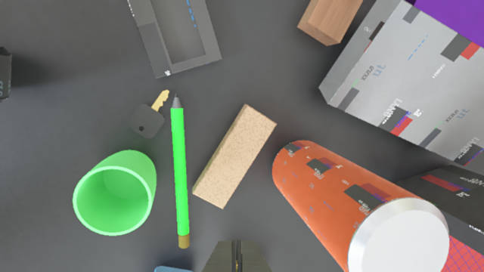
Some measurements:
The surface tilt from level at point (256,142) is 0°.
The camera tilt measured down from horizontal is 75°.
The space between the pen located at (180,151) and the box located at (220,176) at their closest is 0.005 meters.
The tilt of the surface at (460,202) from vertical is 0°.
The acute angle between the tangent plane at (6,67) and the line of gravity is 12°.
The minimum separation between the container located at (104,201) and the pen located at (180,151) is 0.015 meters.
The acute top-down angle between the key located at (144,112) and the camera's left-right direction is 53°.
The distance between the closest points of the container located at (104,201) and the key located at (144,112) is 0.013 meters.
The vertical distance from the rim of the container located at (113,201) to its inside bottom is 0.049 meters.
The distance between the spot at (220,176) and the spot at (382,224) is 0.135 meters.
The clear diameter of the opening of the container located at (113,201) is 0.043 meters.
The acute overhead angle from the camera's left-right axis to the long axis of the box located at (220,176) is 57°.
